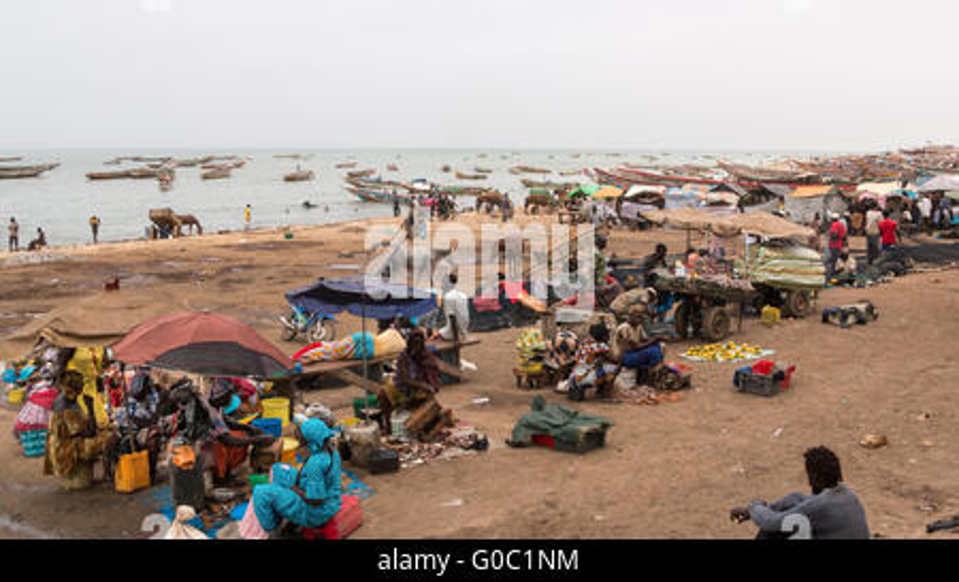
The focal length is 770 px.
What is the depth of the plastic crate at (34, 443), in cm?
816.4
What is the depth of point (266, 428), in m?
8.031
